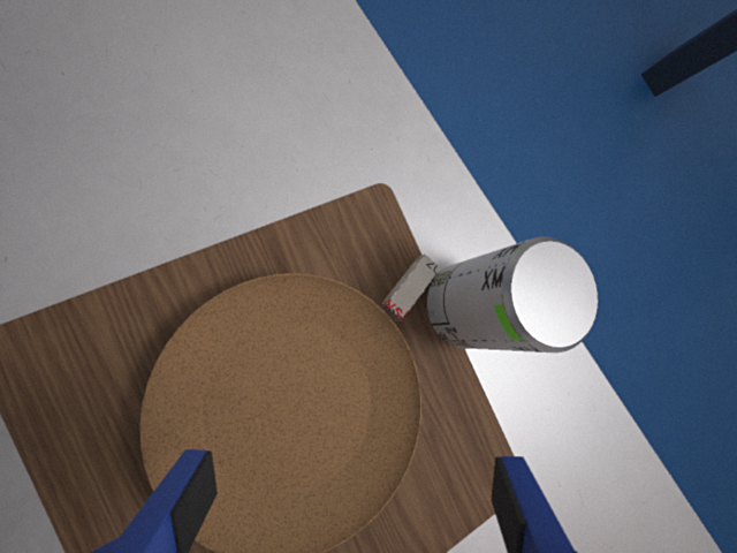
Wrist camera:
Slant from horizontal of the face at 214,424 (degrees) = 0
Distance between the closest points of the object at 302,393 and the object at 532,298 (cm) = 3.3
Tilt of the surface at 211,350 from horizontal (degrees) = 22
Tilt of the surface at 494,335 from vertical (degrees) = 0
